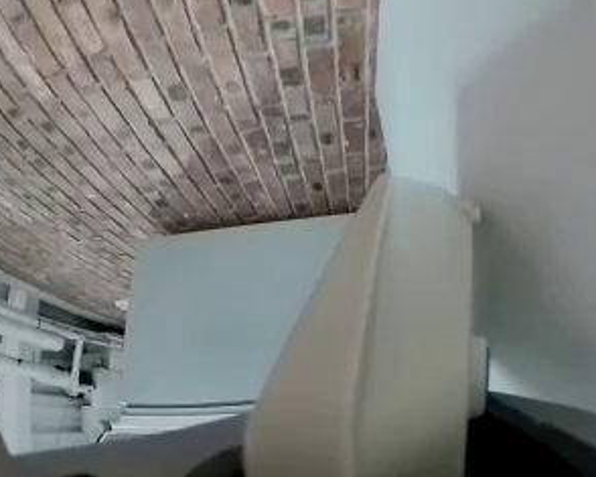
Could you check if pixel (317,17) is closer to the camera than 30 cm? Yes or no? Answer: No.
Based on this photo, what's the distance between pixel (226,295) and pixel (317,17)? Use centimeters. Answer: Measured point to point, pixel (226,295) and pixel (317,17) are 67.0 cm apart.
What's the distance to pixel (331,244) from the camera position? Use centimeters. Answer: From where the picture was taken, pixel (331,244) is about 84.7 cm away.
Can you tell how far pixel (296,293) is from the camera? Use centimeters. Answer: Pixel (296,293) has a depth from the camera of 80.5 cm.
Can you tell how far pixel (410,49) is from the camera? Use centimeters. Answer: Pixel (410,49) sits 29.1 cm from the camera.
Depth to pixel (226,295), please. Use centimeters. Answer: From the look of it, pixel (226,295) is 84.4 cm from the camera.
